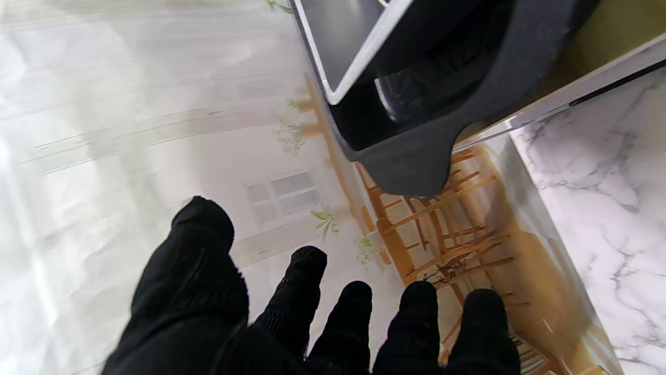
From the camera, how far is the surface at (442,294) in cm? Leave out the unit. Answer: 67.8
From the camera, how far is the surface at (498,209) in cm? Leave out the unit. Answer: 71.5
From the camera, how far is the surface at (59,253) in cm? Leave out the unit. Answer: 45.0
From the camera, how far is the surface at (16,325) in cm? Leave out the unit. Answer: 42.4
